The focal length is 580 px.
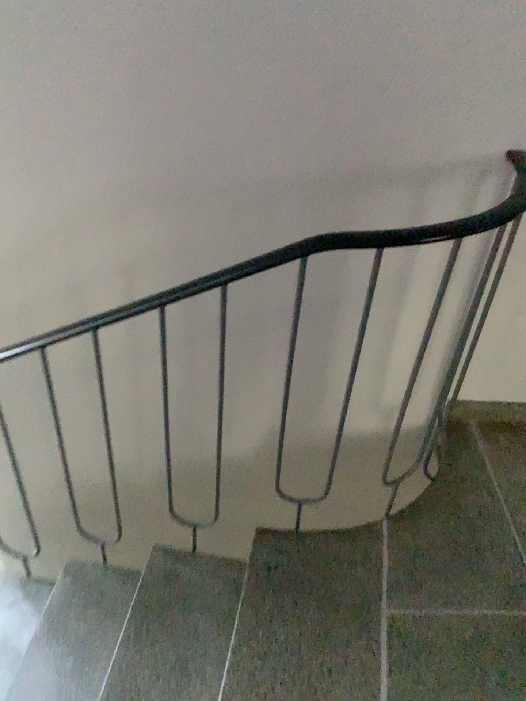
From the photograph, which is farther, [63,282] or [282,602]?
[63,282]

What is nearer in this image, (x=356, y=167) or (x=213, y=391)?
(x=356, y=167)

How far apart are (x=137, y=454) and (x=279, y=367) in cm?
67

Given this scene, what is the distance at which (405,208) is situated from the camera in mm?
1549

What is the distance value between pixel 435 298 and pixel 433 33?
59 cm

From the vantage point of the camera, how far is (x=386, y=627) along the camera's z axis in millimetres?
1438

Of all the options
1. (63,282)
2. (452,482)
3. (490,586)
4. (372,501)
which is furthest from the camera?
(372,501)

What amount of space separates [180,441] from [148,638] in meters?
0.69

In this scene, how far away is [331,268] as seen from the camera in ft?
5.55

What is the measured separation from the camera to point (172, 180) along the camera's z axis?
4.94ft

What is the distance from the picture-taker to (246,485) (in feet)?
7.41

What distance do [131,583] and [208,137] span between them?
137 centimetres

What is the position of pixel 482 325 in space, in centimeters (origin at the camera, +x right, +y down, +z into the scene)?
(67, -5, 177)

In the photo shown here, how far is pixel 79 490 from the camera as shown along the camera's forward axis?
2.28m

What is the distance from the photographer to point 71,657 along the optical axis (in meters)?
1.67

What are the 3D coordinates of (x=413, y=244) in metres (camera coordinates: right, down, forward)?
(0.30, -0.20, 1.17)

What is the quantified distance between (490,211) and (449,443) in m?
1.05

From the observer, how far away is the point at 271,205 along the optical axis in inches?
61.2

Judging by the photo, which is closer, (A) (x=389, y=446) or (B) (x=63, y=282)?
(A) (x=389, y=446)

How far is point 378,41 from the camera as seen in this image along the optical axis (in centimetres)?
131

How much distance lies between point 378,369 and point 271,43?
102 cm

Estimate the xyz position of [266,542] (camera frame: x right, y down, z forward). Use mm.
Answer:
(11, 551, 1616)

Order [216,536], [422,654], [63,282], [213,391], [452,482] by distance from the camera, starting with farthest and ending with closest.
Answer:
[216,536]
[213,391]
[452,482]
[63,282]
[422,654]
